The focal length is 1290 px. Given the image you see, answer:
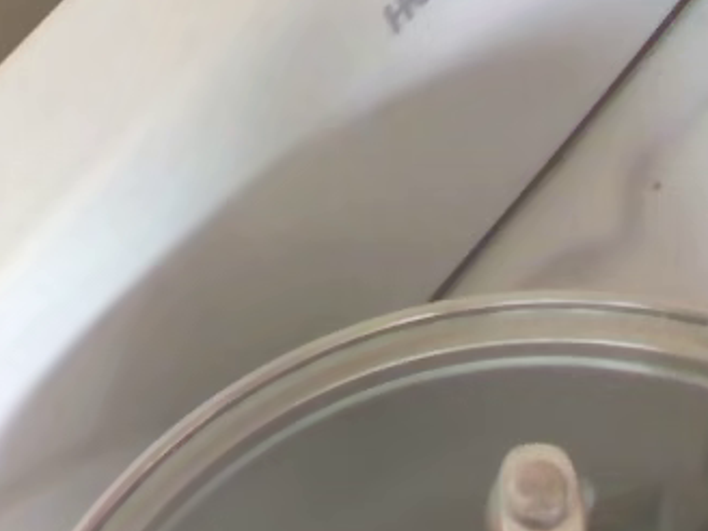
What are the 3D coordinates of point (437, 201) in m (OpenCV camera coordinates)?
(0.021, -0.016, 0.327)

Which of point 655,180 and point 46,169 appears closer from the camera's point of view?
point 46,169

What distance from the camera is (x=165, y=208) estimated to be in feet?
0.822

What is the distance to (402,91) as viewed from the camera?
11.51 inches

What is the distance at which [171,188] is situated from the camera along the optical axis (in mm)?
249

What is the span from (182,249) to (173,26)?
4.5cm

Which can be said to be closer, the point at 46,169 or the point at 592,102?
the point at 46,169

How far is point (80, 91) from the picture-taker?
240mm

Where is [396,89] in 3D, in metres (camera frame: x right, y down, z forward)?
(0.009, -0.039, 0.290)

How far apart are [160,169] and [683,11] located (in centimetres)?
19.0

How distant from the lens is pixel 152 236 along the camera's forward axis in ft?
0.824

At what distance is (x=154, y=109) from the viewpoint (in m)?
0.240

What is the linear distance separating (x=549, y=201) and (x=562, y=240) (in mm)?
12

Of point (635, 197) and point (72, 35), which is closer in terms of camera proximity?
point (72, 35)

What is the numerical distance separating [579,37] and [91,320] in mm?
159

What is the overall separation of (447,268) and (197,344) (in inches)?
3.60

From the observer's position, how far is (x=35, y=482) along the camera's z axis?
0.854 ft

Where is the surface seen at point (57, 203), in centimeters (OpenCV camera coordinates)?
(-5.4, -1.1, 23.4)

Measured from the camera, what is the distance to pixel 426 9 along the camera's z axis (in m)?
0.283

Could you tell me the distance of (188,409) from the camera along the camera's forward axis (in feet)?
0.944

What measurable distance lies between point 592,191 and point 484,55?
6.3 centimetres
